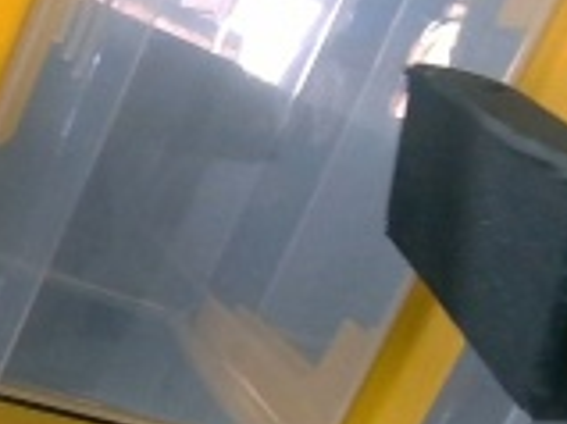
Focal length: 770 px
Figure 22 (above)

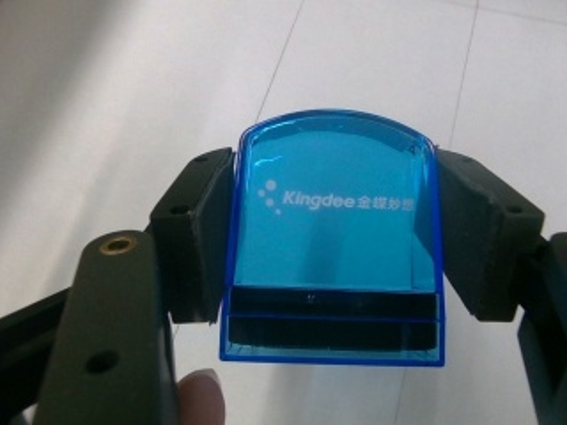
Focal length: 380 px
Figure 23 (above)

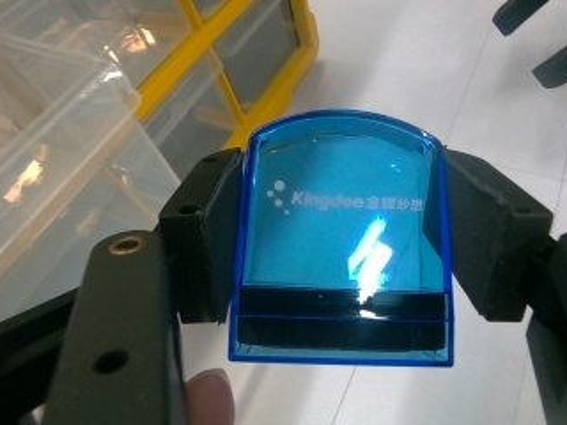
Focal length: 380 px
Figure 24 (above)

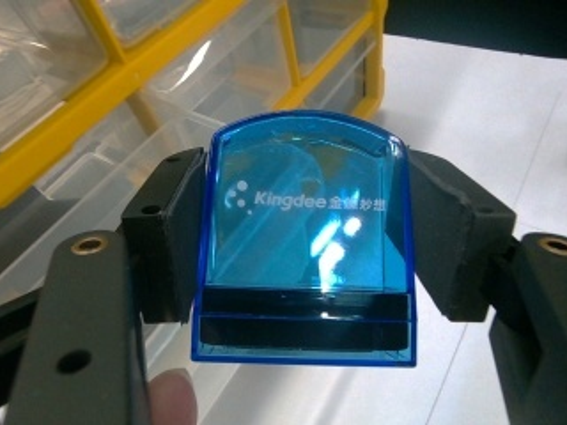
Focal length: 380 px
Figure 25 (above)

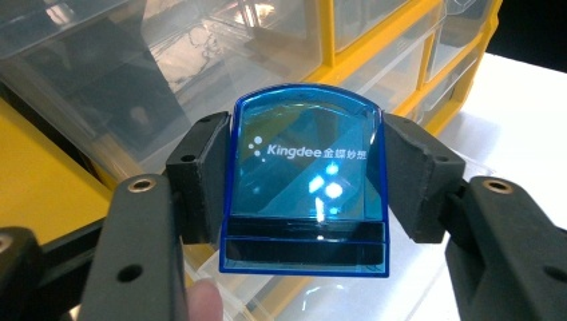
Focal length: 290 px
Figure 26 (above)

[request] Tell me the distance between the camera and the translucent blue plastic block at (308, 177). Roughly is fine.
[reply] about 10 centimetres
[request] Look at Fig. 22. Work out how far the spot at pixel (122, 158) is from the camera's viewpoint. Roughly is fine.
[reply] about 11 centimetres
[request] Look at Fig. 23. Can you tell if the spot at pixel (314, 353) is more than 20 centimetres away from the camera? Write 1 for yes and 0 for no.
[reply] 0
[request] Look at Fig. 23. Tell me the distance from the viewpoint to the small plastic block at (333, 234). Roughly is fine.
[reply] about 9 centimetres
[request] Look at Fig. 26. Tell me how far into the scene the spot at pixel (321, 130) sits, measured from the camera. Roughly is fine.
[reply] about 10 centimetres
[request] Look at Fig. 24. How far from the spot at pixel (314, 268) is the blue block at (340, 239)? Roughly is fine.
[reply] about 1 centimetre
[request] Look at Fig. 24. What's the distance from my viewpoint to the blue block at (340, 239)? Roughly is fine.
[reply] about 9 centimetres
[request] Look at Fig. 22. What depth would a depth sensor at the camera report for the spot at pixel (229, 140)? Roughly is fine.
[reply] about 12 centimetres
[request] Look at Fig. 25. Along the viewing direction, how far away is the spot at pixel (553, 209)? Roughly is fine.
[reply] about 33 centimetres
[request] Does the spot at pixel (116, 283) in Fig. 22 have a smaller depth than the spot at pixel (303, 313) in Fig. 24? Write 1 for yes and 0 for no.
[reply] 0
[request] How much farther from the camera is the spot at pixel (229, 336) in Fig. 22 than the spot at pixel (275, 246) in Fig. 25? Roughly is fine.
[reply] 4 centimetres
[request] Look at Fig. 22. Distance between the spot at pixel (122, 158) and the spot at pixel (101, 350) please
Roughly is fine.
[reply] about 3 centimetres
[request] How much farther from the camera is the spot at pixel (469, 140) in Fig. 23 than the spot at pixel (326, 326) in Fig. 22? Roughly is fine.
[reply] 4 centimetres
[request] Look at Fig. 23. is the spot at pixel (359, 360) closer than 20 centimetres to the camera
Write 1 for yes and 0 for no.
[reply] 1
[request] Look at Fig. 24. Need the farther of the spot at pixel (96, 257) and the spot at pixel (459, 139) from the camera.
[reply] the spot at pixel (459, 139)
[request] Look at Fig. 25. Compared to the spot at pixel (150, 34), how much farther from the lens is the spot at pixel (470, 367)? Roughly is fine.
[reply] about 9 centimetres
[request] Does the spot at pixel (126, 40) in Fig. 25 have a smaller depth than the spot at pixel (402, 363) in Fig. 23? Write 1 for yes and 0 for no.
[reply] 0
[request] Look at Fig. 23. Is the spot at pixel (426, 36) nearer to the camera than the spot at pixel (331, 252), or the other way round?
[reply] the spot at pixel (331, 252)
